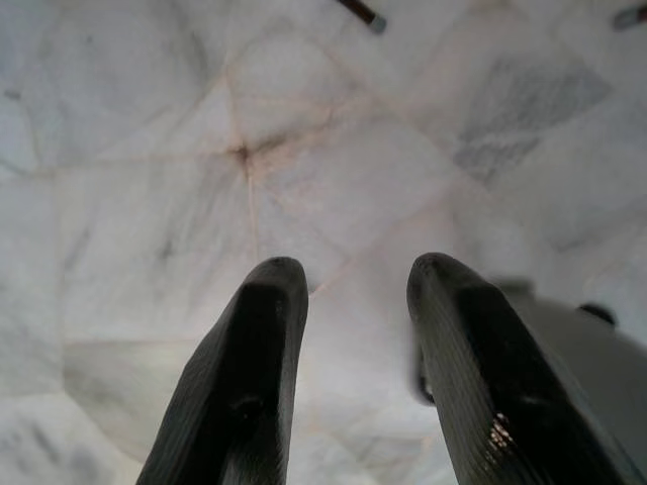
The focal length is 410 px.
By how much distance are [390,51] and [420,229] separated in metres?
0.298

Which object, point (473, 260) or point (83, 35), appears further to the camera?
point (83, 35)

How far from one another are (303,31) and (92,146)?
438 mm

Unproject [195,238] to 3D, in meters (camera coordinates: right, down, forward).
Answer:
(-0.225, -0.006, 0.706)

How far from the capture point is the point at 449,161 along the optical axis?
2.158 feet

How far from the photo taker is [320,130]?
0.687 m

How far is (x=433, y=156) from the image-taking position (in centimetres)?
66.1

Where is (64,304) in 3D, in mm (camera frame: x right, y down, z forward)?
(-475, 113, 742)

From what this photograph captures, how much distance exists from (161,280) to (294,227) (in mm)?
252

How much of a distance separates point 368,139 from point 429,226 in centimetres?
17.3

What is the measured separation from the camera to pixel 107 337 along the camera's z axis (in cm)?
72.7

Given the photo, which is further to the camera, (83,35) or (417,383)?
(83,35)

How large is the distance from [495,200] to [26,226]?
838 millimetres

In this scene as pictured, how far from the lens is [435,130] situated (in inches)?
26.06

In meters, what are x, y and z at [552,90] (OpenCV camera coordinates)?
(0.353, -0.238, 0.641)

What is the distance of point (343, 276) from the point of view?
26.58 inches

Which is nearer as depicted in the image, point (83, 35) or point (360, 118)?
point (360, 118)

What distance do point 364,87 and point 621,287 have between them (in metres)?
0.506

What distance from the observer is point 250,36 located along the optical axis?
2.319ft

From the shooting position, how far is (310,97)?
27.18 inches

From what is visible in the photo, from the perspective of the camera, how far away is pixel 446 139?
0.659 metres
